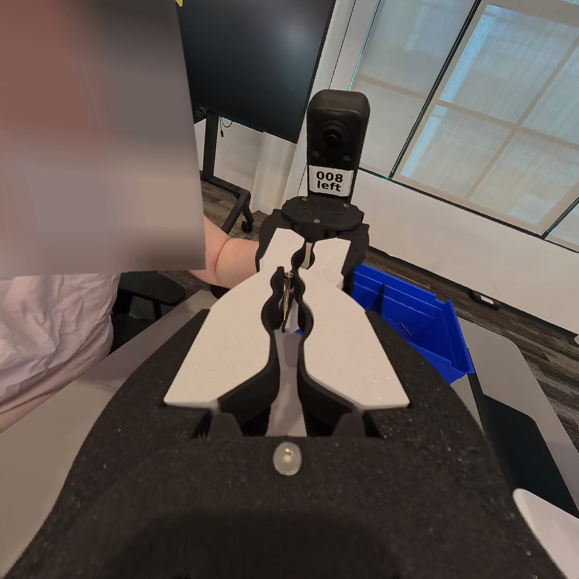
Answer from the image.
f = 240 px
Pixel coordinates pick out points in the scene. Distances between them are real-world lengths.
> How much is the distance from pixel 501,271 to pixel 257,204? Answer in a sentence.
Between pixel 501,271 and pixel 257,204, the distance is 2.738 m.
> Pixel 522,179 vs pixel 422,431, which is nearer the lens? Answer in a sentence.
Looking at pixel 522,179 and pixel 422,431, what sits nearer the lens is pixel 422,431.
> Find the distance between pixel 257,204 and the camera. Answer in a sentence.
The range from the camera to pixel 257,204 is 2.832 m.
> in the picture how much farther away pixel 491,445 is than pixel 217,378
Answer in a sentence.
The depth gap between pixel 217,378 and the farther pixel 491,445 is 0.328 m.
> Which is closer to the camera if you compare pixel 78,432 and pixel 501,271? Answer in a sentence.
Out of pixel 78,432 and pixel 501,271, closest to the camera is pixel 78,432.
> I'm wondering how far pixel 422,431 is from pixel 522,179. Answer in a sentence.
The real-world distance between pixel 522,179 and pixel 422,431 is approximately 3.180 m.
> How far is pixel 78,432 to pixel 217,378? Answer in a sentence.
A string stretched from pixel 78,432 to pixel 217,378 would measure 0.320 m.
